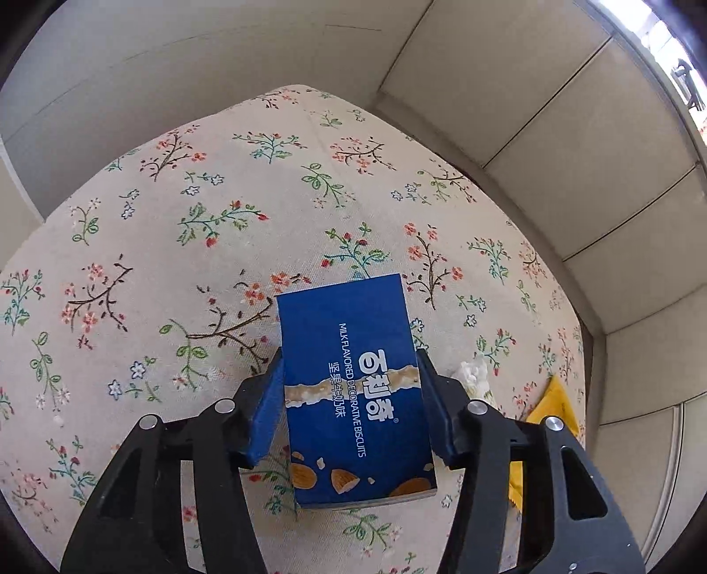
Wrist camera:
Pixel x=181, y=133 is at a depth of six inches.
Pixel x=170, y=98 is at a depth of nine inches.
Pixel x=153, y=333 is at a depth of four inches.
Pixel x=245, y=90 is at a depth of thirteen inches.
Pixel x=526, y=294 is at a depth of eight inches.
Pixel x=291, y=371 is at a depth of four inches.
